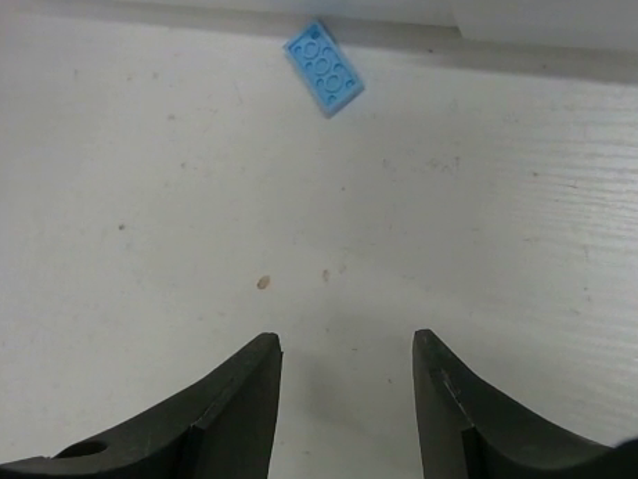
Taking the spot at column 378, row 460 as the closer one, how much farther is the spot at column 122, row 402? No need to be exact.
Around 5 cm, I think.
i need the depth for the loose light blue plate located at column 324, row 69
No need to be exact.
Estimated at 19 cm.
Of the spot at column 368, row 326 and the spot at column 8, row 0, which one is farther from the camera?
The spot at column 8, row 0 lies farther out.
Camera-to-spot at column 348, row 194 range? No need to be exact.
The spot at column 348, row 194 sits about 19 cm away.
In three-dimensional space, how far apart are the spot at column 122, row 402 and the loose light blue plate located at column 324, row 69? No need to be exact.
My estimate is 15 cm.
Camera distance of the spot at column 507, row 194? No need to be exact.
Looks like 17 cm.
